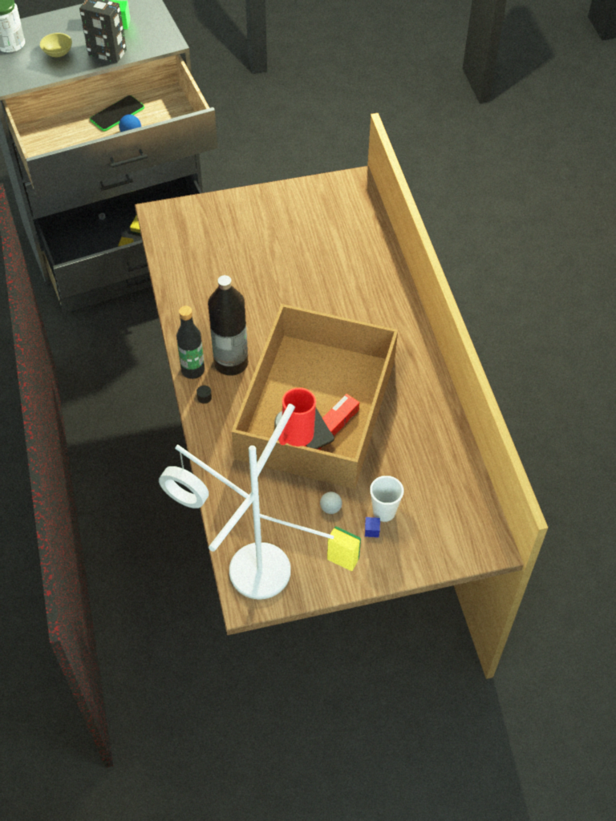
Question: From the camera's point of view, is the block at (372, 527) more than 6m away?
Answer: nope

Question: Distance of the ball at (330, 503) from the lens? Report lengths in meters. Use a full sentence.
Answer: Seen from the camera, the ball at (330, 503) lies at a depth of 2.61m.

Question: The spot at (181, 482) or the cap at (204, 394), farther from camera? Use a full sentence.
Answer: Measured from the camera, the farther of the spot at (181, 482) and the cap at (204, 394) is the cap at (204, 394).

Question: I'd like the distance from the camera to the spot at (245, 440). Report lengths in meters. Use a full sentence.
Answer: The photo places the spot at (245, 440) at a depth of 2.65m.

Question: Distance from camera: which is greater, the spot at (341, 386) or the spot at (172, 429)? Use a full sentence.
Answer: Of the pair the spot at (341, 386) and the spot at (172, 429), the one farther out is the spot at (172, 429).

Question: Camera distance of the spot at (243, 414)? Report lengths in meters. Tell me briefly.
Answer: From the lens, the spot at (243, 414) is about 2.68m away.

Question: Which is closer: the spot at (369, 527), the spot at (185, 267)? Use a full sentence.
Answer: Of the spot at (369, 527) and the spot at (185, 267), the shallower in depth is the spot at (369, 527).

